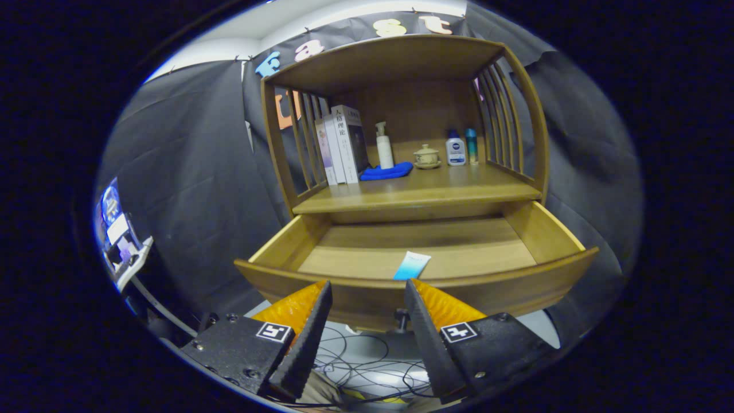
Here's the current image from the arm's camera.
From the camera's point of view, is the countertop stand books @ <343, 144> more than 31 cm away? Yes
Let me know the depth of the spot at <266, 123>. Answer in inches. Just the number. 11.6
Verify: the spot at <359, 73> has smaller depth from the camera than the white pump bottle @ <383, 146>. Yes
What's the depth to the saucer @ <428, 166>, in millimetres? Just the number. 544
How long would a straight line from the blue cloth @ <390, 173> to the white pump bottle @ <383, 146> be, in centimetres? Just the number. 13.7
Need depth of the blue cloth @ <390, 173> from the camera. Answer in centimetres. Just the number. 52.0
